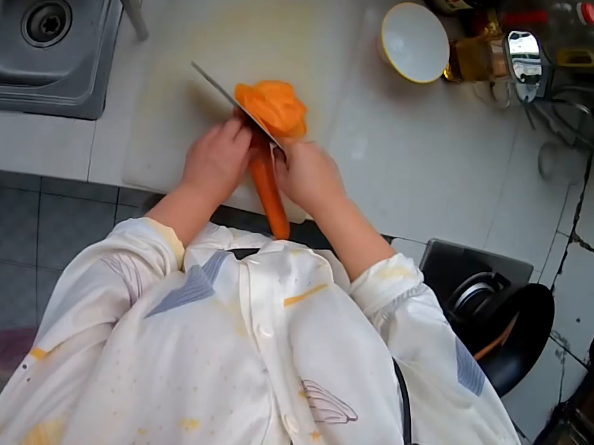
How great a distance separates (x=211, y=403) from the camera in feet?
0.639

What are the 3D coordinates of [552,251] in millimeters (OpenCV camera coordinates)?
(697, 60, 848)

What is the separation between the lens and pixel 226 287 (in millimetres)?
341

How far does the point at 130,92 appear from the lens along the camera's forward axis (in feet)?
1.615

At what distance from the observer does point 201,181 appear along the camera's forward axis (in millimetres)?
442

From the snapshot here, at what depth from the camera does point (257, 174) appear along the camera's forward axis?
1.730 feet

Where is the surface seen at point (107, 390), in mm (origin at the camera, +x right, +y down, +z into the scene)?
(-106, 97, 181)

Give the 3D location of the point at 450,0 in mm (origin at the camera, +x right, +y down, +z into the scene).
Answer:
(279, -374, 528)

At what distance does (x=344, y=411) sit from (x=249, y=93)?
1.397ft

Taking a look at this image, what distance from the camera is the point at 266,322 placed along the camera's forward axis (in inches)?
12.56

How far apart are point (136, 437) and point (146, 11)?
1.777 feet

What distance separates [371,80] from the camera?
1.950 feet

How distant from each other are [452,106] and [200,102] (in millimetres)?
464

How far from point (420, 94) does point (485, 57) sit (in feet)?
0.470

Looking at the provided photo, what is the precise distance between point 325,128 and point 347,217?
0.201 metres

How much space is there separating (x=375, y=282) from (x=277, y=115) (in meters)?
0.271

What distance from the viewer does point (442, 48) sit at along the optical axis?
549 mm

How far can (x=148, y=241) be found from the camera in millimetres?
332
